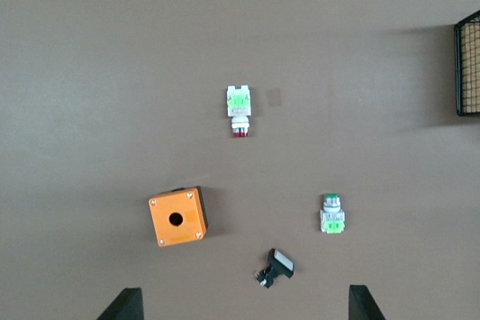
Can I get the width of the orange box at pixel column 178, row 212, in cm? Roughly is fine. 8 cm
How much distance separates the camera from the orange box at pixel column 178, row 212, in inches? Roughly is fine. 21 in
